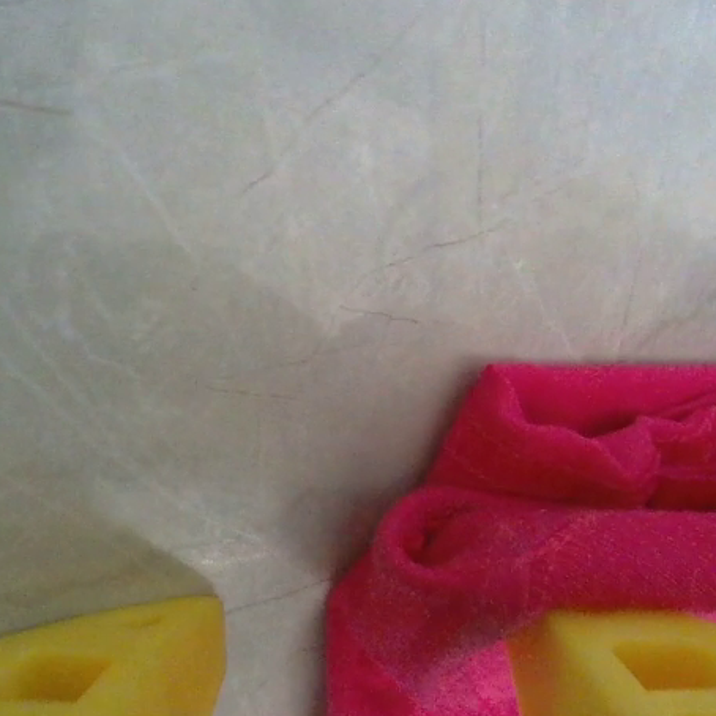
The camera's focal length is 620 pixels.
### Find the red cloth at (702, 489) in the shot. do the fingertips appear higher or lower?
lower

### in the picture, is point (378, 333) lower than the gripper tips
no

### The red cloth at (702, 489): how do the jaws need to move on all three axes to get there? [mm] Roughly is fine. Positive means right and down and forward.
59, -8, 18

